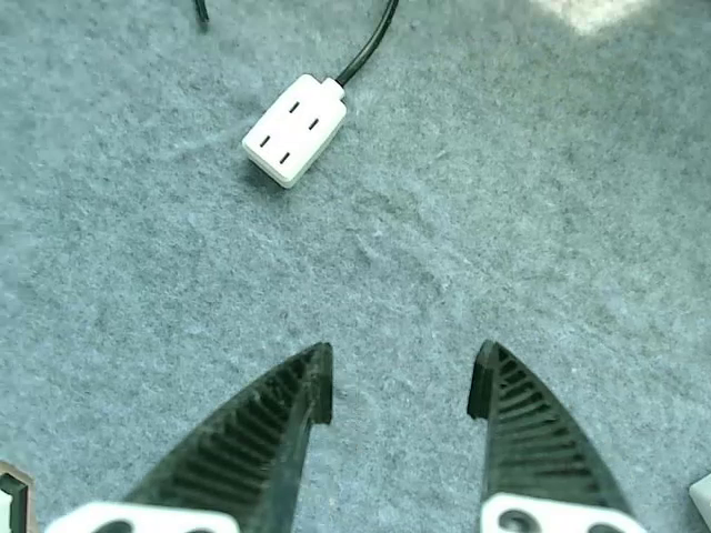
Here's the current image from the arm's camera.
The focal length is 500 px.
Pixel 351,265 lies at a distance from the white outlet socket seen at 291,144 of about 67mm.
The distance from the camera to the white outlet socket seen at 291,144 is 238mm.
The estimated depth of pixel 351,265 from the camera is 257mm.
Straight-line distance, pixel 496,239 to pixel 252,268: 126mm.
The depth at pixel 633,224 is 264mm.
